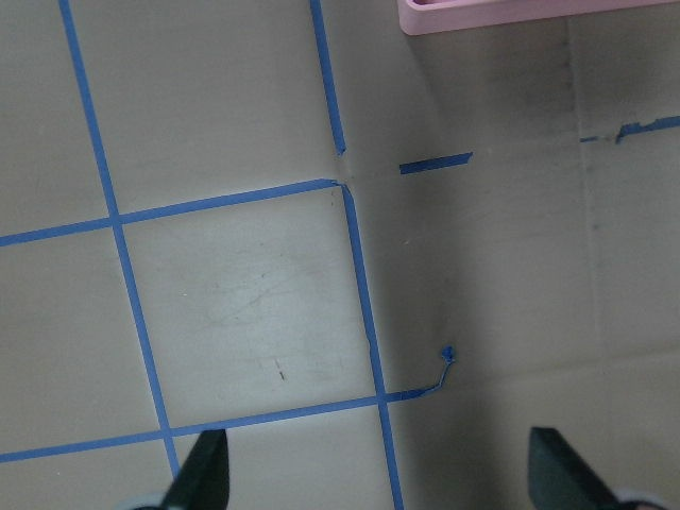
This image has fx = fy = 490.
[INFO] gripper lateral delta to the bare table paper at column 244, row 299: 116mm to the left
[INFO] the bare table paper forward offset from the fingertips along the gripper's pointing direction: 359mm
